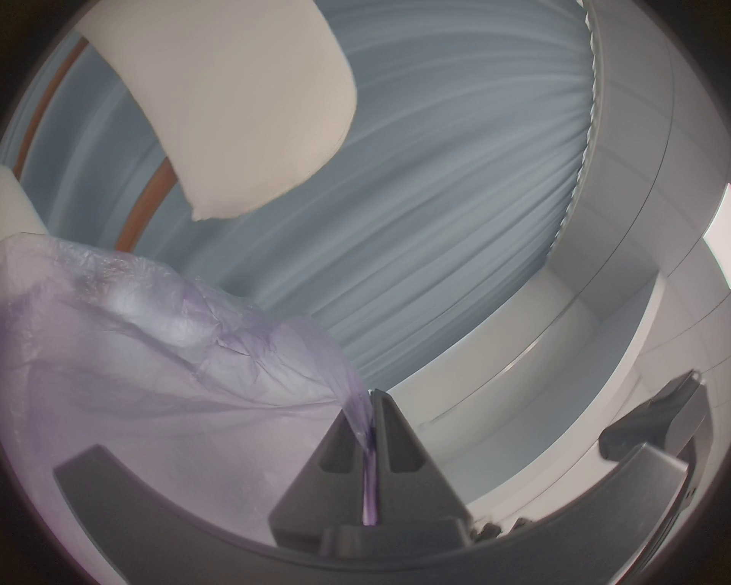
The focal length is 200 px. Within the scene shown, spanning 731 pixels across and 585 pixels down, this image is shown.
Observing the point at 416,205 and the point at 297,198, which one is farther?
the point at 416,205

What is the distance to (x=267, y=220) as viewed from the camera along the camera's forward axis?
1.397 ft

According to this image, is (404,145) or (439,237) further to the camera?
(439,237)

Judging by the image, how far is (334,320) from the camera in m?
0.838

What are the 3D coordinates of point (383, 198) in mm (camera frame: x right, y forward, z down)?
(51, 506, -262)

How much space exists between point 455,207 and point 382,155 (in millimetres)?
384

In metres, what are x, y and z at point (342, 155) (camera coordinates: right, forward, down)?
(-0.050, 0.385, -0.310)

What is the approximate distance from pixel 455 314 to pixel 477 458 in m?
1.734

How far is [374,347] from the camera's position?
1185 millimetres

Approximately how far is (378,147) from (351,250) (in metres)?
0.340

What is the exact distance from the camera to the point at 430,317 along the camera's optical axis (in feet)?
4.091

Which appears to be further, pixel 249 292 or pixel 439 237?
pixel 439 237

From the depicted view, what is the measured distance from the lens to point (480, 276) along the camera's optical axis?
1180 mm

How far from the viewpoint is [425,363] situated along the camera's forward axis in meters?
2.017

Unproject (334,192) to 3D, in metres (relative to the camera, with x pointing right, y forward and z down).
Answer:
(-0.076, 0.458, -0.255)

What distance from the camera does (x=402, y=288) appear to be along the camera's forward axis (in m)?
0.879

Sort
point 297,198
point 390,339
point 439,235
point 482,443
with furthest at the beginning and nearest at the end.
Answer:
point 482,443 > point 390,339 > point 439,235 > point 297,198

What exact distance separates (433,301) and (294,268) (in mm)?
842

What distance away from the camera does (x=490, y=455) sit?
1528 millimetres

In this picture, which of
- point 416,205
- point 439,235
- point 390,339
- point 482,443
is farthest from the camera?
point 482,443

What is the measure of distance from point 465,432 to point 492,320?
1273 mm

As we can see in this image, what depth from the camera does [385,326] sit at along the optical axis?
106.1 centimetres

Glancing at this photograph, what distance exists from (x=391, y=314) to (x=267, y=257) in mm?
672
